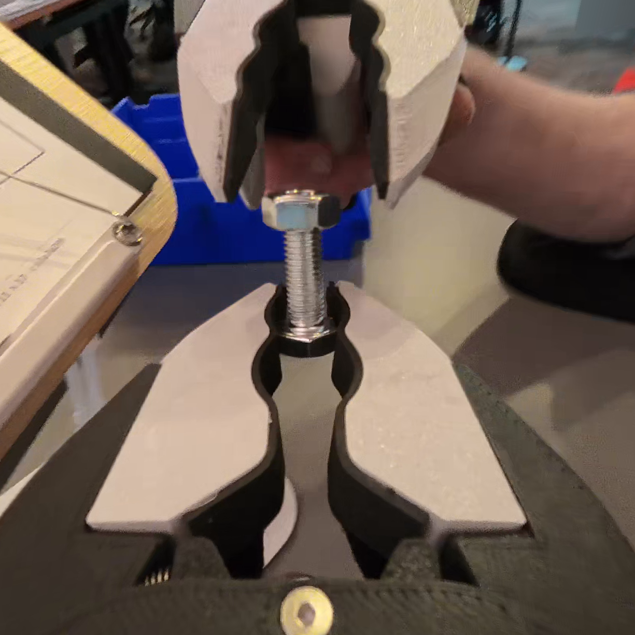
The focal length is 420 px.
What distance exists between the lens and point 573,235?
1.067 ft

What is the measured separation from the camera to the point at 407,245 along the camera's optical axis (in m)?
0.433

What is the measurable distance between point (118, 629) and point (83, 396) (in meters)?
0.234

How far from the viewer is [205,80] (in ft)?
0.350

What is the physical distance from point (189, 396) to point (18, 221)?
0.132m

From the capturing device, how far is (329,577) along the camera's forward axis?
0.771 feet

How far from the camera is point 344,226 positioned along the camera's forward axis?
387mm

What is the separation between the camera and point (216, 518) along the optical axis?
64mm

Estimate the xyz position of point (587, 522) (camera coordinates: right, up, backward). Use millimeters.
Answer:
(40, -31, -63)

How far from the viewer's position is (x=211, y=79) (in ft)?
0.351

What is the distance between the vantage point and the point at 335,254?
41.8 centimetres

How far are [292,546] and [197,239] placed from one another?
0.286 meters

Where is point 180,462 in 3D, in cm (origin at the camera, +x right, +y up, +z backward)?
(-2.4, -2.5, -7.0)

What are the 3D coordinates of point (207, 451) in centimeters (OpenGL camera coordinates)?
(-2.0, -2.3, -7.2)

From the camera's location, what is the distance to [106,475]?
6.8cm
